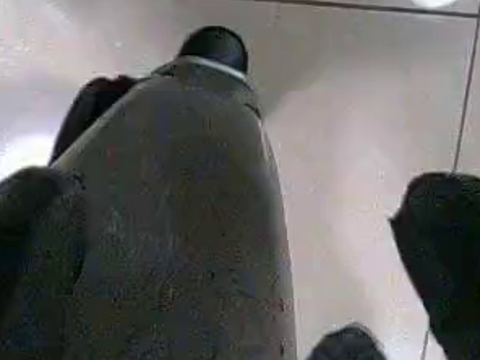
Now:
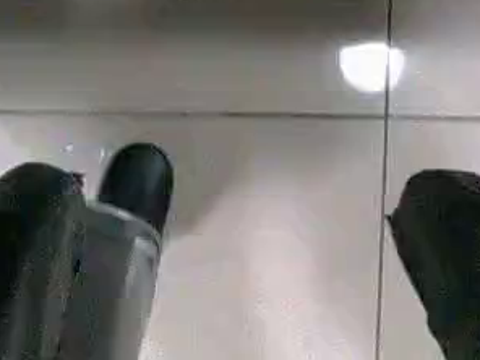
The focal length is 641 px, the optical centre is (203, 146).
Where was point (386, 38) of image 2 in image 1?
out of view
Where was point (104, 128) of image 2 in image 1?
[182, 10]
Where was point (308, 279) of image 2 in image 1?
[378, 180]
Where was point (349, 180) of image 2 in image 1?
[431, 81]
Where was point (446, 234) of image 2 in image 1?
on the gripper
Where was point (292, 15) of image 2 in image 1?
out of view
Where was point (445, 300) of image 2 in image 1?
on the gripper
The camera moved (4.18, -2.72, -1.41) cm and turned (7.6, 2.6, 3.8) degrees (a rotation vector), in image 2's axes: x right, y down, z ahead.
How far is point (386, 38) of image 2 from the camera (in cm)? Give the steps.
Match in image 1: out of view, so can't triangulate
Depth ~ 61.1 cm
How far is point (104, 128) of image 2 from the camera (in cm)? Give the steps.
Match in image 1: (182, 10)
Lens distortion: small
Without the rotation = (182, 10) rotated by (-7.6, -2.6, -3.8) degrees = (147, 99)
Parallax in x = 147 - 104 = 43 px
Pixels from centre = 147 - 203 = -56 px
Depth = (focal length * move right - pixels from centre * move ahead) / parallax = (641 * 4.18 - (-56) * (-1.41)) / 43 = (2679.38 - 78.96) / 43 = 2600.42 / 43 = 60.5 cm
